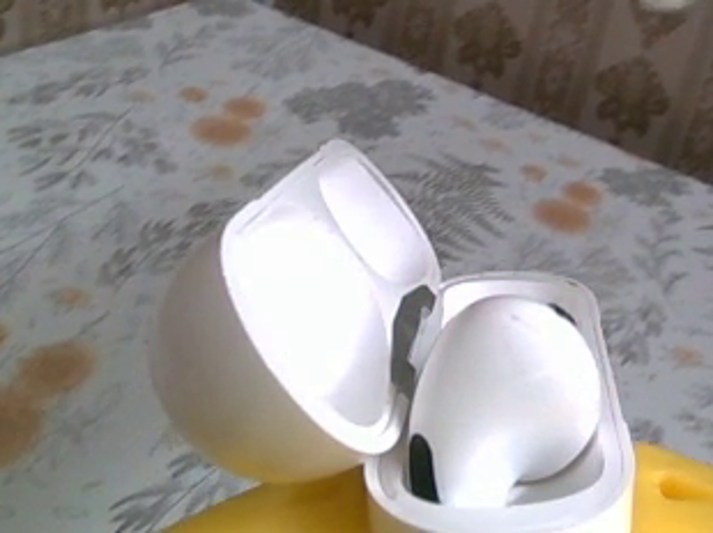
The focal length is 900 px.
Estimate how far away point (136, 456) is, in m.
0.366
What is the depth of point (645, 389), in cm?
47.1
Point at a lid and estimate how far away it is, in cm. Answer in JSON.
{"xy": [297, 313], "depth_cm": 6.7}
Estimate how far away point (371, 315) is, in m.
0.078
